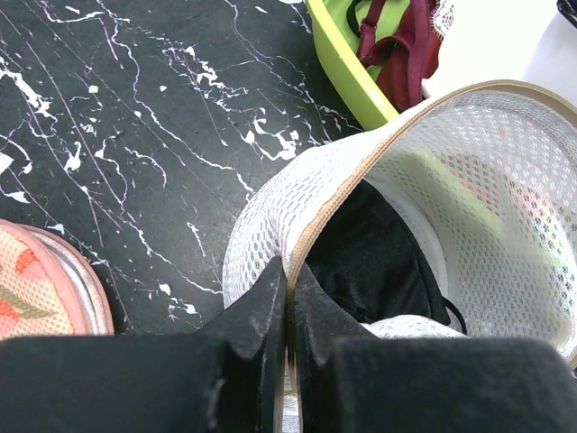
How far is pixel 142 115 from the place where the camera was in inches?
11.22

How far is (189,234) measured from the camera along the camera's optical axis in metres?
0.276

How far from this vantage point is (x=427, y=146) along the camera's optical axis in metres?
0.199

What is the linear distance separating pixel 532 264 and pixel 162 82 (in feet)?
0.881

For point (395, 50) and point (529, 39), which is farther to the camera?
point (395, 50)

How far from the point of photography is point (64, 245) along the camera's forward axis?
24.4cm

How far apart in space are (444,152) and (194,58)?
0.660 feet

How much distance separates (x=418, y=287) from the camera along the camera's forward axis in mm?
255

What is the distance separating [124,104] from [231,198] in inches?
4.07

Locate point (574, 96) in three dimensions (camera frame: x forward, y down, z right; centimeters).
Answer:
(22.7, -7.1, 17.1)

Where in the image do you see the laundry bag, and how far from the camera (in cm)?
(497, 171), 18.9 cm

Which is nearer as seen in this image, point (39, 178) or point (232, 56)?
point (39, 178)

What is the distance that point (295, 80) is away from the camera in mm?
306

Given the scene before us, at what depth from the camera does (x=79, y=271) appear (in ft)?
0.783

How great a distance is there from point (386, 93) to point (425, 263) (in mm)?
123

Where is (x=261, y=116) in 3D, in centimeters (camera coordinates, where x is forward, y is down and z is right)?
(29.7, -7.6, -2.0)

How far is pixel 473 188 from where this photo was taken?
20.5 cm
